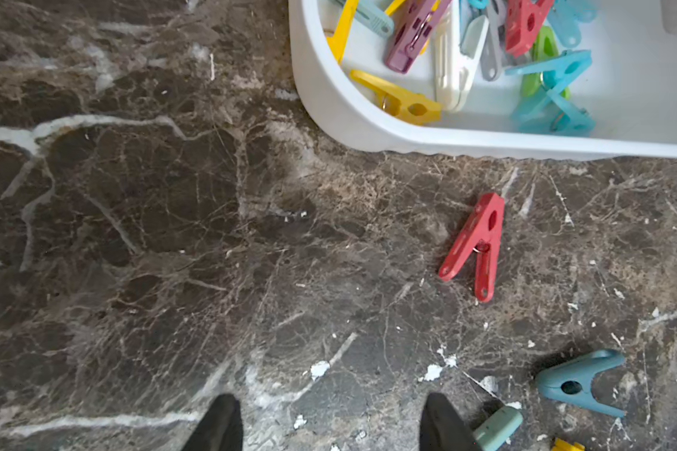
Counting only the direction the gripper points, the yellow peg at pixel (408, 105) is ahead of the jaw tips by 14.2 cm.
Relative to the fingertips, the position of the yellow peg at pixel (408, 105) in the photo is higher.
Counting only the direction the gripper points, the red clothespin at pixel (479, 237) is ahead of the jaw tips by 12.1 cm.
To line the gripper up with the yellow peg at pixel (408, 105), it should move 4.1 cm right and 3.1 cm up.
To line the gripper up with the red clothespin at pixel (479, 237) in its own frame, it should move 8.2 cm right and 3.1 cm down.
